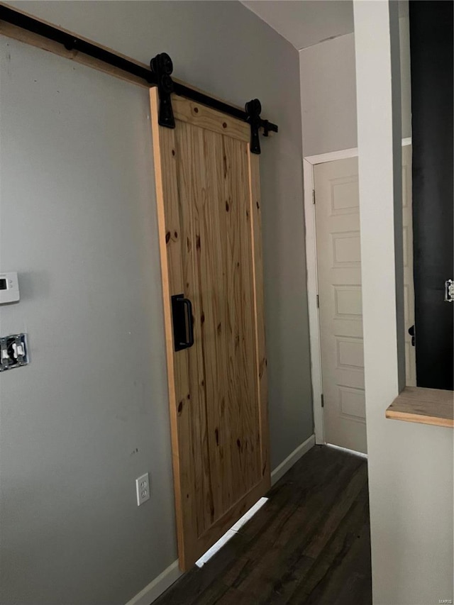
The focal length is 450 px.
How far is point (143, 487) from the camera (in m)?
1.927
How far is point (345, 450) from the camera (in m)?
3.312
